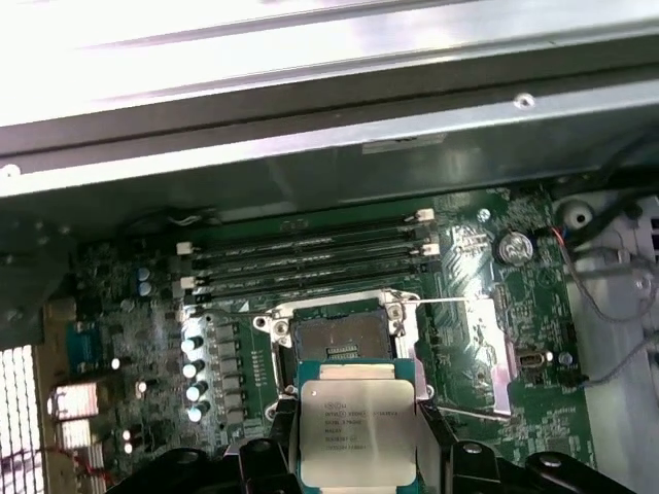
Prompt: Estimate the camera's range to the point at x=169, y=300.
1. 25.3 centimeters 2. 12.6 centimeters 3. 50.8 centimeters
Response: 1. 25.3 centimeters

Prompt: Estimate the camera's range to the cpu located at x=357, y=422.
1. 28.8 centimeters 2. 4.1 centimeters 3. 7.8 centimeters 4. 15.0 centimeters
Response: 4. 15.0 centimeters

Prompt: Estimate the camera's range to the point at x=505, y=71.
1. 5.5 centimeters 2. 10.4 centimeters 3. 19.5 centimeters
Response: 2. 10.4 centimeters

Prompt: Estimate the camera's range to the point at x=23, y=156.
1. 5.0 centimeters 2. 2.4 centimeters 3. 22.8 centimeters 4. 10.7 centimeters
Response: 4. 10.7 centimeters

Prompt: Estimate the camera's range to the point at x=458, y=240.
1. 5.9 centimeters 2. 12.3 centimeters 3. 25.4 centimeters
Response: 3. 25.4 centimeters

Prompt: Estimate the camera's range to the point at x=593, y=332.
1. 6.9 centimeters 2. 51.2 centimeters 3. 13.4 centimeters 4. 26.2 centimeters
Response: 4. 26.2 centimeters

